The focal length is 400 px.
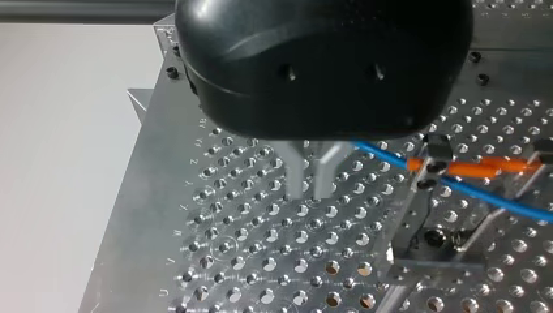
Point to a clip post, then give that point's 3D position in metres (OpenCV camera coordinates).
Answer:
(432,162), at (0.034, -0.001, 0.090)

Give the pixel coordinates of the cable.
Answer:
(471, 192)

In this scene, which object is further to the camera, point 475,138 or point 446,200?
point 475,138

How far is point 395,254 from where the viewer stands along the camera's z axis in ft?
0.402

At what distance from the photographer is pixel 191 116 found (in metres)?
0.328

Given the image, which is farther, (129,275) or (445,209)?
(445,209)

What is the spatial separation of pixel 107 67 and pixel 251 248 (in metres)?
0.345

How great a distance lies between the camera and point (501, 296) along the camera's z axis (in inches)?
9.35

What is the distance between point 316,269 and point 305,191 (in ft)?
0.187

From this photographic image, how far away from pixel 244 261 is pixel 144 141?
0.131m

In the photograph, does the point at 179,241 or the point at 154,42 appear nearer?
the point at 179,241

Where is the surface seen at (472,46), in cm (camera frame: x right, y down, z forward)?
(18.0, -11.5, 37.4)

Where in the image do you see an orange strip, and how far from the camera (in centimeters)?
[476, 168], 9.3 centimeters

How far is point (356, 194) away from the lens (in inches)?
11.02

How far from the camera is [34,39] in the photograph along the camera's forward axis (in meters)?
0.523

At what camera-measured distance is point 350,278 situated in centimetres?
24.6

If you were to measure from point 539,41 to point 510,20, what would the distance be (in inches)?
1.46

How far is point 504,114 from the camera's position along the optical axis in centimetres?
32.6

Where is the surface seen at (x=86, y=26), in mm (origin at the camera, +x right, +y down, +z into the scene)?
(-259, -189, 530)

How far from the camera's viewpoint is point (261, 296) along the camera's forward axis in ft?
0.791
